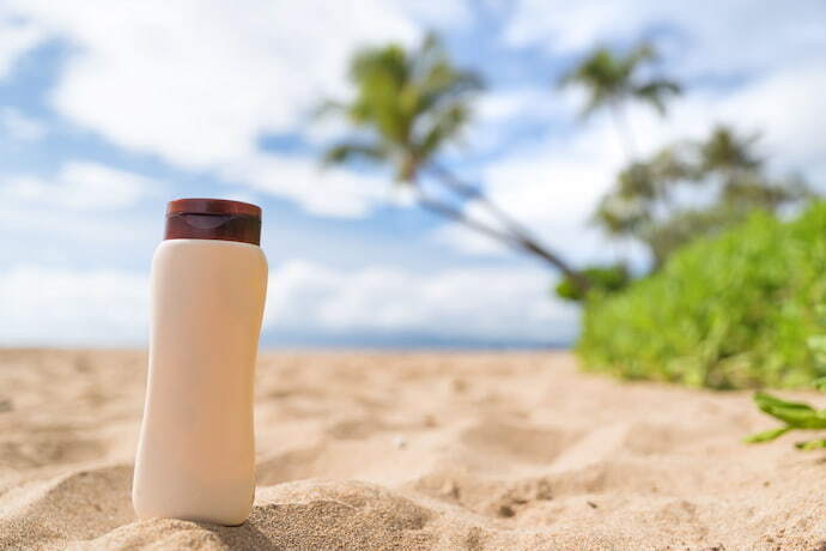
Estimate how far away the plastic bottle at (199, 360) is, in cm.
36.8
